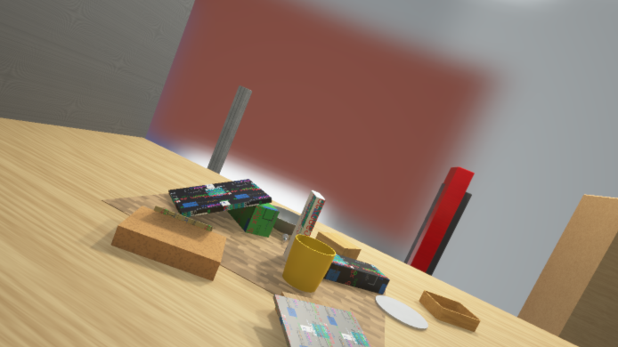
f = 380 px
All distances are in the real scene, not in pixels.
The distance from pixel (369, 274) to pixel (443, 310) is 161 millimetres.
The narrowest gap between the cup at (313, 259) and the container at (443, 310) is 267 millimetres.
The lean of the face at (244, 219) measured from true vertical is 0°.
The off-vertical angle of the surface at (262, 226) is 0°.
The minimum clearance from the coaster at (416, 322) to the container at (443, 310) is 55 millimetres.
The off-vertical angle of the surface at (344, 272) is 1°.
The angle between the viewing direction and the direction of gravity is 85°.
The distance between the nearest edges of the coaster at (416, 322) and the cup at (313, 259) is 122 millimetres.
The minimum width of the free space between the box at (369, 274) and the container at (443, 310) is 104 millimetres.
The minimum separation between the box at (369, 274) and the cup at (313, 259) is 38 millimetres.
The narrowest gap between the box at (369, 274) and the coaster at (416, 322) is 12 millimetres.
